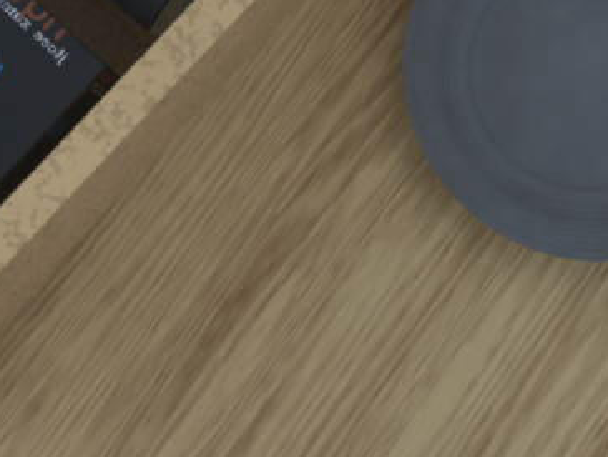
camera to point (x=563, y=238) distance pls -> approximately 49.1 cm
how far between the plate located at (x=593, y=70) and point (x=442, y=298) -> approximately 11.1 cm
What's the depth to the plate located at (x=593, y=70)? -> approximately 50.5 cm
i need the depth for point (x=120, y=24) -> approximately 48.3 cm
